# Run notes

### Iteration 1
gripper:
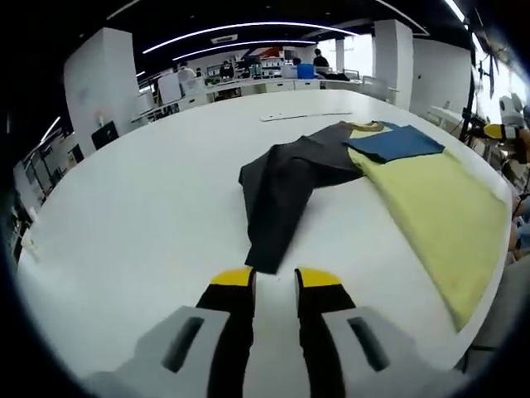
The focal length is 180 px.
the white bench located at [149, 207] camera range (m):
0.21
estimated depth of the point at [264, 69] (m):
4.61
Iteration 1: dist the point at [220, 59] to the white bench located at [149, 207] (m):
6.38
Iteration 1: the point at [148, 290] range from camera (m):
0.12

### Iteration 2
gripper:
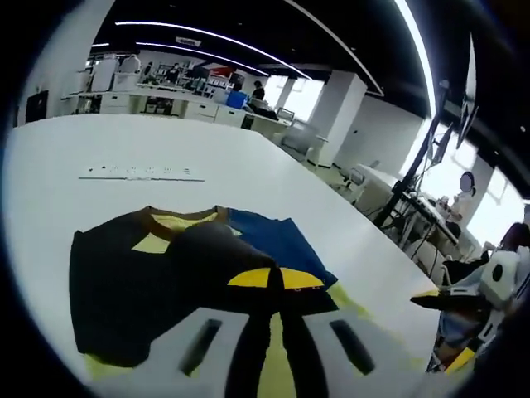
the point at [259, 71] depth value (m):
5.29
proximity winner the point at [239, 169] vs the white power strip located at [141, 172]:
white power strip located at [141, 172]
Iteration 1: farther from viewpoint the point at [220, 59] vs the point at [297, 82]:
point at [220, 59]

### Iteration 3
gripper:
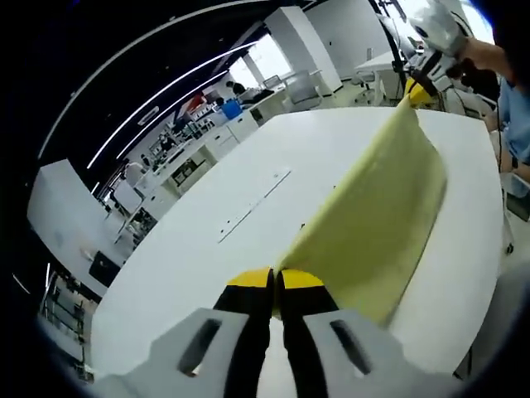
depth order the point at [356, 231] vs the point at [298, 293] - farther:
point at [356, 231]
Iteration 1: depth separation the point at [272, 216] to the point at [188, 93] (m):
1.64

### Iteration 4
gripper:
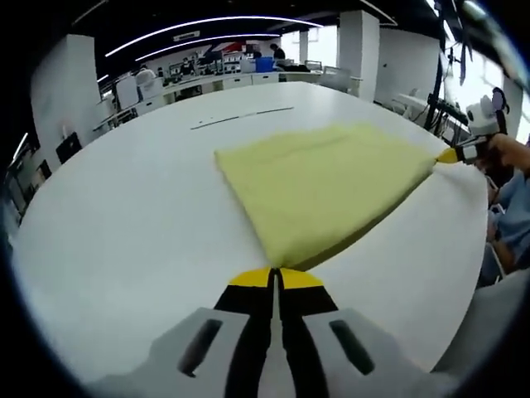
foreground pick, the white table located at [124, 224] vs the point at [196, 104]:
white table located at [124, 224]
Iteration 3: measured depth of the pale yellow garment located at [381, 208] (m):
0.13
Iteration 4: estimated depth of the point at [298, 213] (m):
0.17
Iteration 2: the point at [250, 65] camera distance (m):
5.05
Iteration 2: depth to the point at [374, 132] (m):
3.82
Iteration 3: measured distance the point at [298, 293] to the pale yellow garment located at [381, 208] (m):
0.10
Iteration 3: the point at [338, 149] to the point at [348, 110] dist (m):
0.30
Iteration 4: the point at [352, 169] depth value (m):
0.22
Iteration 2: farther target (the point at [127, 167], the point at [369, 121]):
point at [369, 121]
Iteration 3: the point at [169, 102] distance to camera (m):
4.45
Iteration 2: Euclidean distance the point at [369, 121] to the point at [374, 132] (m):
0.33
